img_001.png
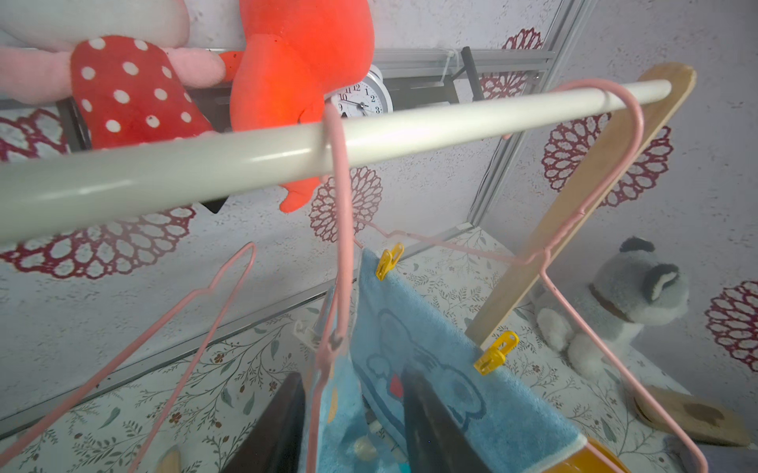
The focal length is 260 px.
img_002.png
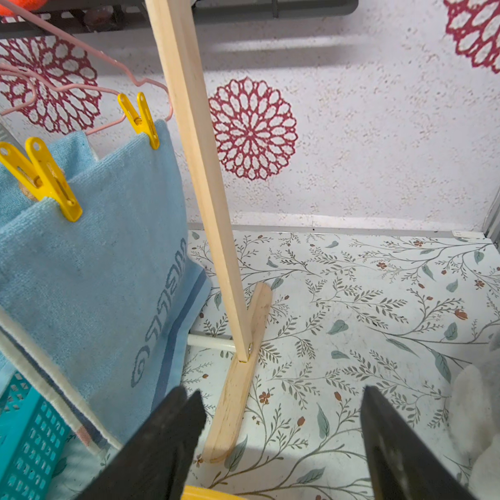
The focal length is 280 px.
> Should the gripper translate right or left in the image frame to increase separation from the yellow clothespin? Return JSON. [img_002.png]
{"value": "right"}
